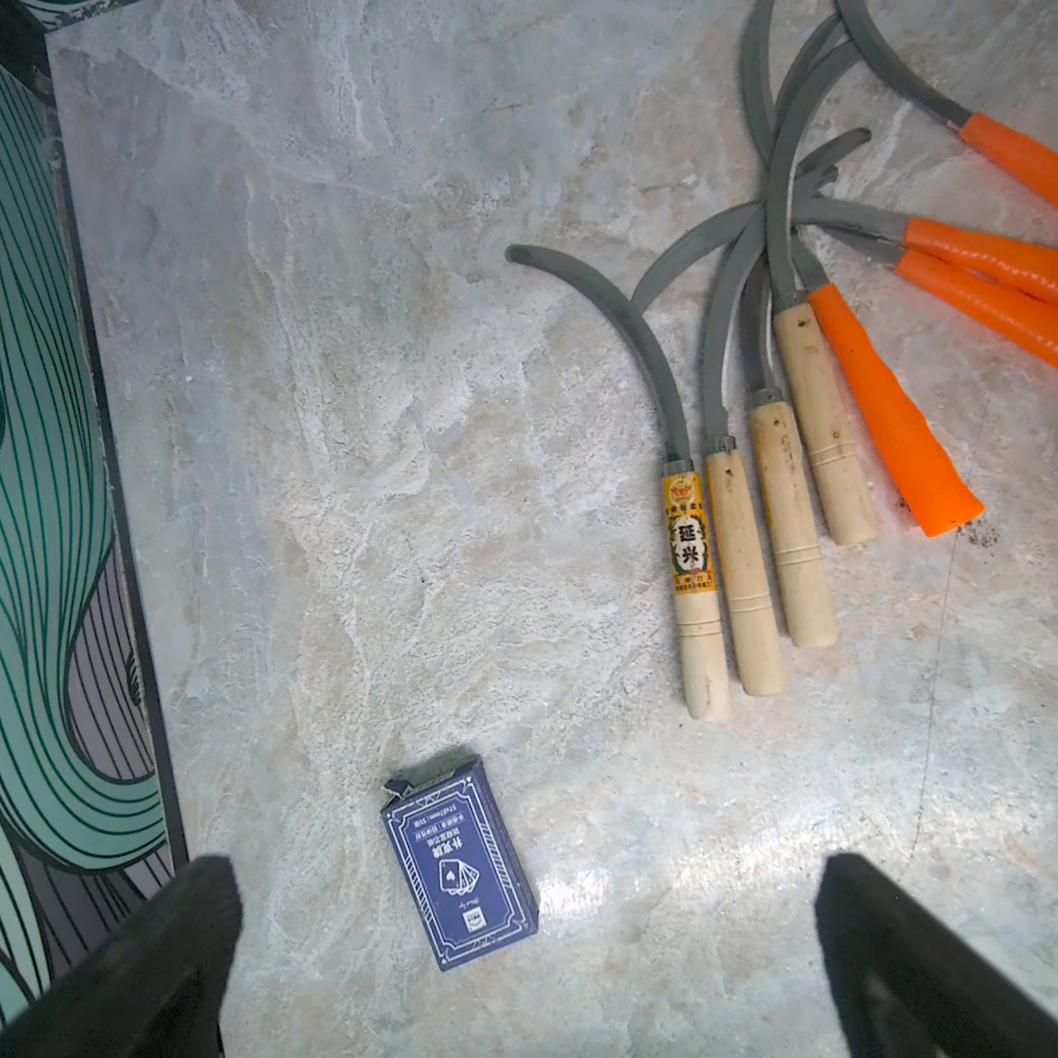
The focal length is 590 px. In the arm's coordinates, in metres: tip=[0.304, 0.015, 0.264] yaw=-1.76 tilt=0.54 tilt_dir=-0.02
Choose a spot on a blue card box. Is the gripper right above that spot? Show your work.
Blue card box: pixel (458, 867)
Spot straight below the gripper: (569, 658)
Offset right in the picture: about -0.062 m
Offset up in the picture: about -0.107 m
Picture right, in the arm's axes = (cos(yaw), sin(yaw)) = (cos(-1.76), sin(-1.76)) = (-0.188, -0.982)
Picture up, in the arm's axes = (-sin(yaw), cos(yaw)) = (0.982, -0.188)
Move = offset right * picture right + offset up * picture up = -0.062 * (-0.188, -0.982) + (-0.107) * (0.982, -0.188) = (-0.093, 0.081) m
Target = tip + move = (0.304, 0.015) + (-0.093, 0.081) = (0.211, 0.096) m
Length of the move = sqrt((-0.093)^2 + 0.081^2) = 0.123 m
Lined up (within 0.02 m)? 0.123 >= 0.02, so no
